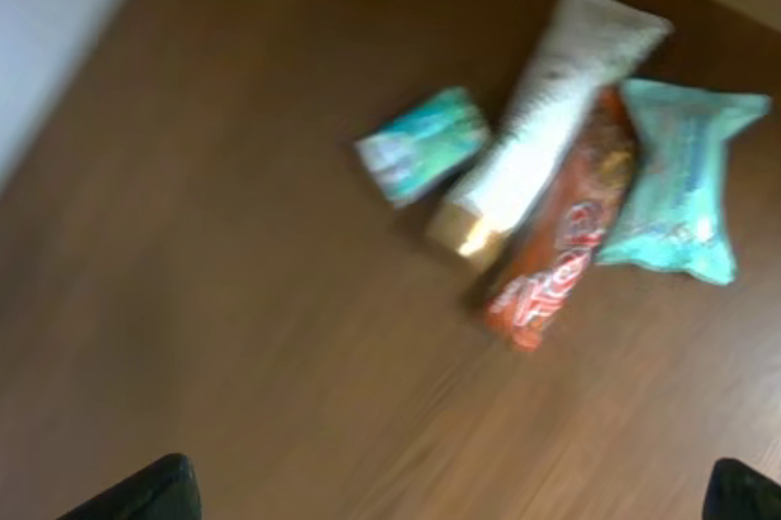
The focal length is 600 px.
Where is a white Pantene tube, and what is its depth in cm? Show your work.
Position in the image: (604, 36)
Edge pixels: (437, 241), (619, 3)
Apparent span = sqrt((619 - 437)^2 + (241 - 3)^2) = 300 px
True span: about 21.1 cm
Distance from the camera = focal length * true span / apparent span = 600 * 21.1 / 300 = 42.2 cm
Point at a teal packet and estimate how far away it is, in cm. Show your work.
Position in the image: (669, 239)
Edge pixels: (670, 271), (695, 90)
Apparent span = sqrt((695 - 670)^2 + (271 - 90)^2) = 183 px
True span: about 12.0 cm
Distance from the camera = focal length * true span / apparent span = 600 * 12.0 / 183 = 39.3 cm
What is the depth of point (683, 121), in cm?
38.8
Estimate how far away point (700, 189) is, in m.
0.377
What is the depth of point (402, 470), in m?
0.423
